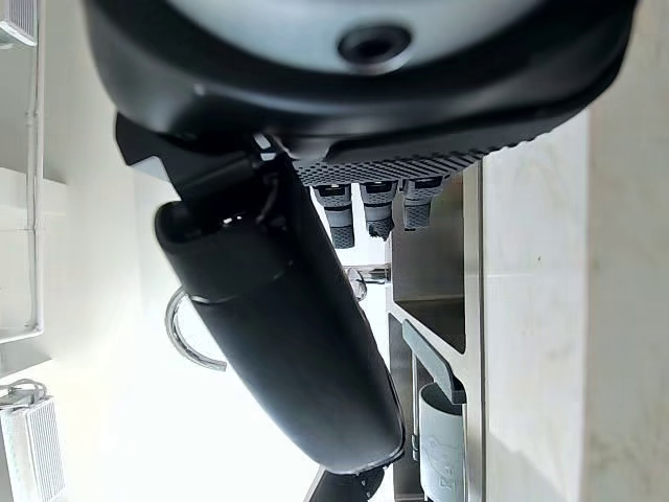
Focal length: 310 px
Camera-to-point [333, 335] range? 64 millimeters
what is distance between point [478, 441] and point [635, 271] 173 millimeters
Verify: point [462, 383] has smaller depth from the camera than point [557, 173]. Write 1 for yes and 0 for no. 0
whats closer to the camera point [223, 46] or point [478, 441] point [223, 46]
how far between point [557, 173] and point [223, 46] 182 millimeters
